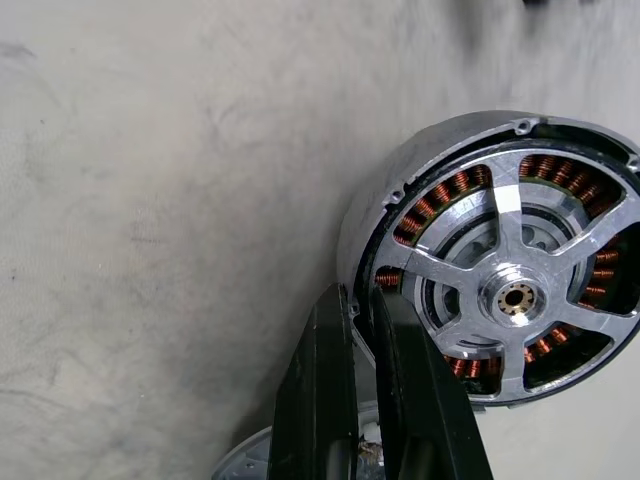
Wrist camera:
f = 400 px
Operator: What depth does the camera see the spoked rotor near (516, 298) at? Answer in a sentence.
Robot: The spoked rotor near (516, 298) is at a depth of 0.095 m.
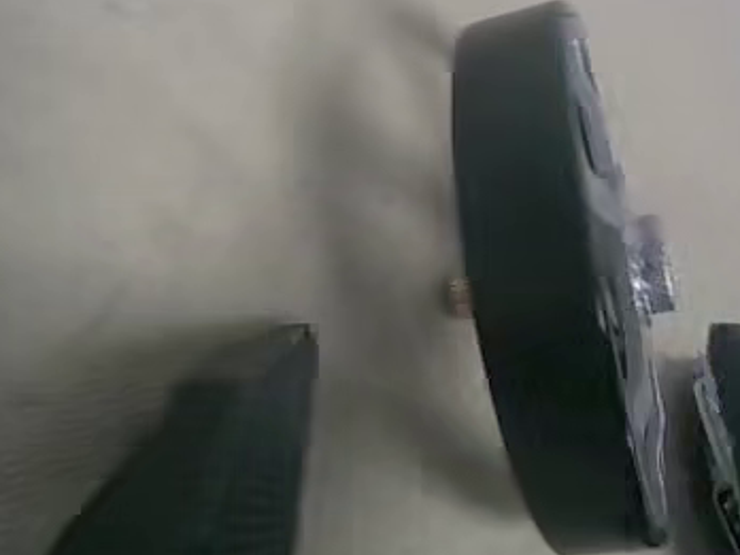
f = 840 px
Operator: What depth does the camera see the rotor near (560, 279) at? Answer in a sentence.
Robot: The rotor near (560, 279) is at a depth of 0.091 m.
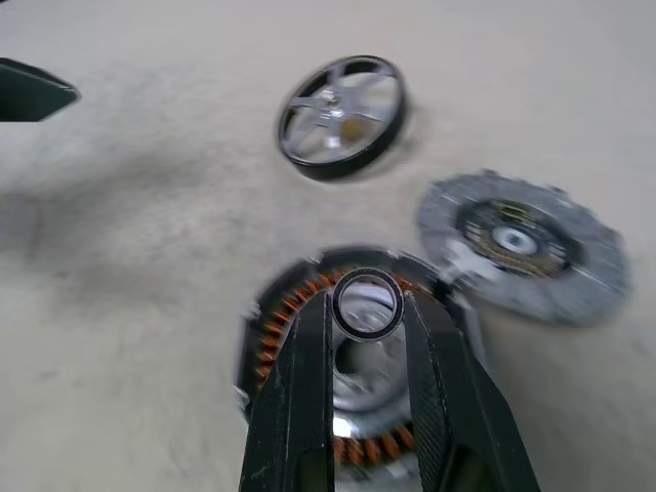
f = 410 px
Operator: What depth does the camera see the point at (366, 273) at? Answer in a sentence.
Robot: The point at (366, 273) is at a depth of 0.111 m.
